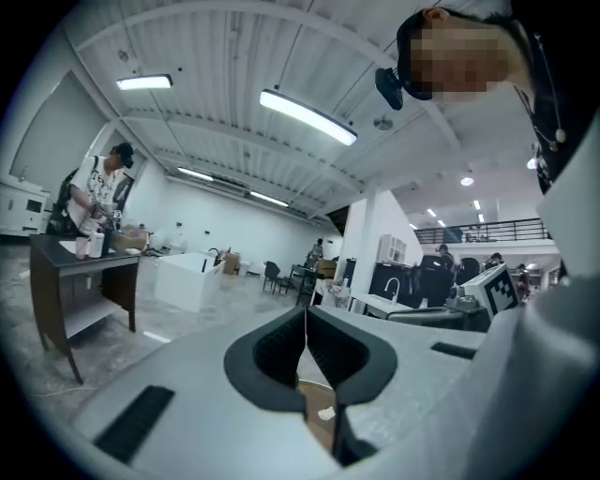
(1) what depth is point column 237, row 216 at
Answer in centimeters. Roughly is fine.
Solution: 442 cm from the camera.
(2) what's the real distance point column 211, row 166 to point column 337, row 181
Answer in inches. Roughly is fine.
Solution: roughly 125 in
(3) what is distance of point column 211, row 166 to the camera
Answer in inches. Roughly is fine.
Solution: 121 in.
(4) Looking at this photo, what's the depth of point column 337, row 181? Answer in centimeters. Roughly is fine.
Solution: 245 cm.
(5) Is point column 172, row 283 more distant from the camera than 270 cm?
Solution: no
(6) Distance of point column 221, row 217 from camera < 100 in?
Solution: no
